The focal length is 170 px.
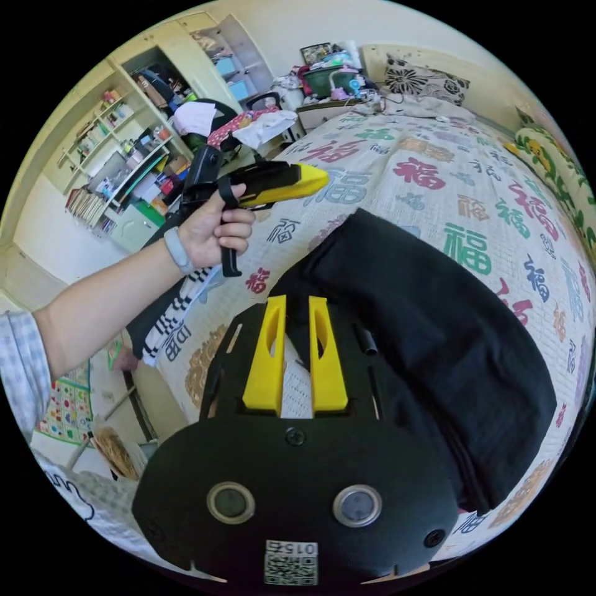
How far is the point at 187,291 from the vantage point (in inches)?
12.53

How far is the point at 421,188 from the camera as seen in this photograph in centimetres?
25.2

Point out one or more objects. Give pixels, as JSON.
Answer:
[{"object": "cluttered bedside table", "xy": [323, 68]}, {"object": "printed bed cover", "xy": [472, 186]}, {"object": "black long pants", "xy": [434, 347]}]

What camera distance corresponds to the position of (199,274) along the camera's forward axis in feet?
1.046

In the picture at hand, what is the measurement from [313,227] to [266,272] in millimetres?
115

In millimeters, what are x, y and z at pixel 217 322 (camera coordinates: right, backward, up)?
(-138, -286, -38)

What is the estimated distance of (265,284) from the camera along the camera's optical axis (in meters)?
0.280

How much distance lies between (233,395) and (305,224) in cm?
30.4

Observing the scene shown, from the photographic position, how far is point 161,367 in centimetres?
29.1

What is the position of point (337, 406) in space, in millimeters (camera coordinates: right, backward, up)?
(15, -58, -39)

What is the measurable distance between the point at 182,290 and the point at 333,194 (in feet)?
1.210

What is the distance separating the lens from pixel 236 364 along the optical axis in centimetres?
7.3

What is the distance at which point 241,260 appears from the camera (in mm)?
325

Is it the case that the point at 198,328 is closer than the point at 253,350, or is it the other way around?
the point at 253,350

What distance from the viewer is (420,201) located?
0.791 ft

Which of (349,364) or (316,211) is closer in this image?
(349,364)

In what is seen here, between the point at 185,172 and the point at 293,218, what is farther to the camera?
the point at 185,172

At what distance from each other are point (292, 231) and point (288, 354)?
216 mm
